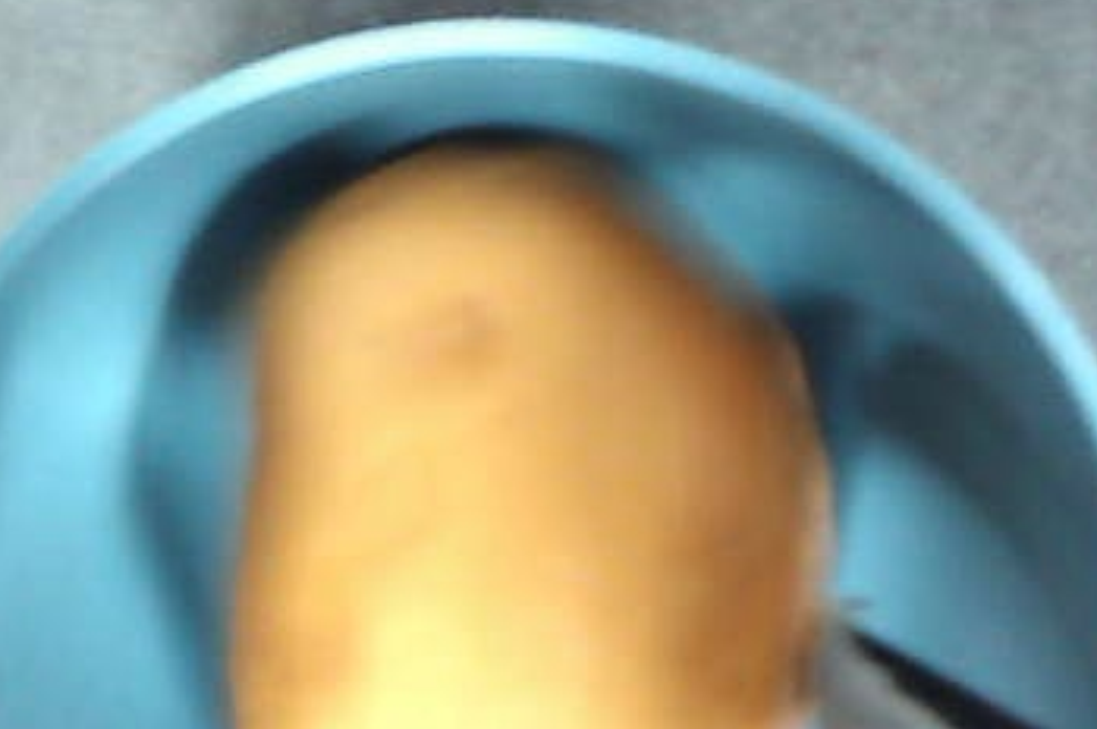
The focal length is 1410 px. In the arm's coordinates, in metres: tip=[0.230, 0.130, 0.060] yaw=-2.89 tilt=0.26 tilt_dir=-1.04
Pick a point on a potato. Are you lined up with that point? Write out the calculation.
Potato: at (520, 617)
Spot straight below the gripper: (410, 649)
Offset right in the image: about 0.010 m
Offset up in the image: about 0.007 m
Image right, in the arm's axes = (cos(yaw), sin(yaw)) = (cos(-2.89), sin(-2.89)) = (-0.969, -0.249)
Image up, in the arm's axes = (-sin(yaw), cos(yaw)) = (0.249, -0.969)
Move = offset right * image right + offset up * image up = 0.010 * (-0.969, -0.249) + 0.007 * (0.249, -0.969) = (-0.008, -0.009) m
Goal = tip + move = (0.230, 0.130) + (-0.008, -0.009) = (0.222, 0.121) m
Length of the move = sqrt((-0.008)^2 + (-0.009)^2) = 0.012 m
Lined up (within 0.02 m)? 0.012 < 0.02, so yes
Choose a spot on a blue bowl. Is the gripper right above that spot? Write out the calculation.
Blue bowl: at (58, 538)
Spot straight below the gripper: (410, 649)
Offset right in the image: about -0.041 m
Offset up in the image: about 0.004 m
Image right, in the arm's axes = (cos(yaw), sin(yaw)) = (cos(-2.89), sin(-2.89)) = (-0.969, -0.249)
Image up, in the arm's axes = (-sin(yaw), cos(yaw)) = (0.249, -0.969)
Move = offset right * image right + offset up * image up = -0.041 * (-0.969, -0.249) + 0.004 * (0.249, -0.969) = (0.041, 0.006) m
Goal = tip + move = (0.230, 0.130) + (0.041, 0.006) = (0.271, 0.136) m
Length of the move = sqrt(0.041^2 + 0.006^2) = 0.041 m
Lined up (within 0.02 m)? 0.041 >= 0.02, so no
